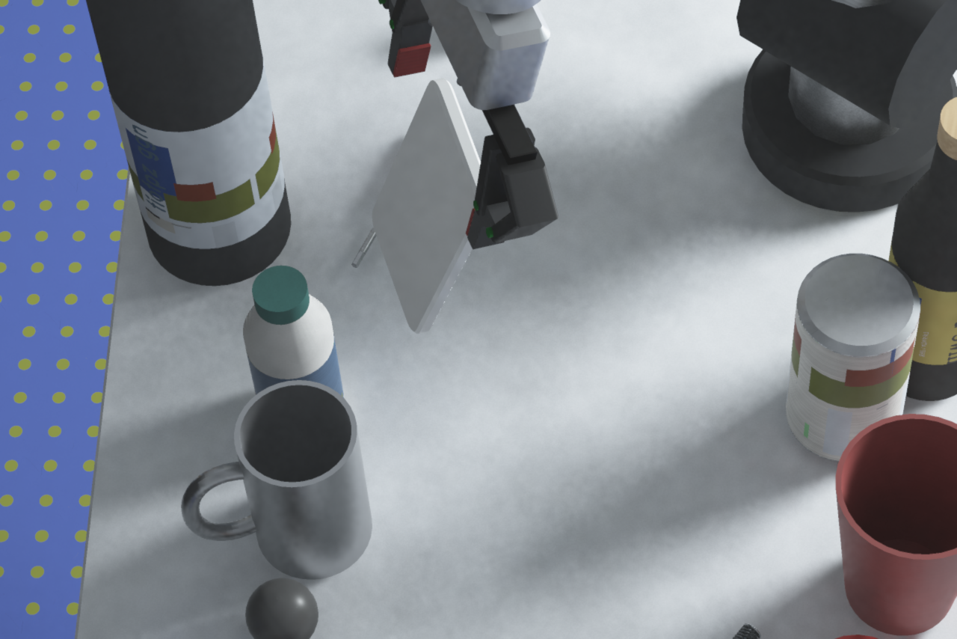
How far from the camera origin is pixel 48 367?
8.047 feet

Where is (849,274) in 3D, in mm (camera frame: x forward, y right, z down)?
(1472, 200, -24)

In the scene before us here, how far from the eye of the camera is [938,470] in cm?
145.9

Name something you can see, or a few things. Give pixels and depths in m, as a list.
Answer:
- cup (903, 515): 1.499 m
- phone (428, 206): 1.253 m

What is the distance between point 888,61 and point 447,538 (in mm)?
363

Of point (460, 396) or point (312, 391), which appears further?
point (460, 396)

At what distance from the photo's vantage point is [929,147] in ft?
5.320

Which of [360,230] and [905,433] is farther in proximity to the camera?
[360,230]

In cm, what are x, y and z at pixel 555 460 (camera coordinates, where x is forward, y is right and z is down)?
(155.8, 4.4, 8.1)

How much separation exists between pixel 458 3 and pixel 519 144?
2.52 inches

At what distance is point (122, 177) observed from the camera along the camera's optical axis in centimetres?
256.2

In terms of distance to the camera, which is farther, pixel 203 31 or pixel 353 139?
pixel 353 139

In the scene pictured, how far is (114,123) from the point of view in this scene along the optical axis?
2597 mm

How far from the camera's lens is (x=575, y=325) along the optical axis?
1606mm

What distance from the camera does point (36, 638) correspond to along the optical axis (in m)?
2.308

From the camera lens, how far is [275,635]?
147.3 cm

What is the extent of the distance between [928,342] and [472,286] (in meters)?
0.278

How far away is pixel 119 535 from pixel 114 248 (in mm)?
1001
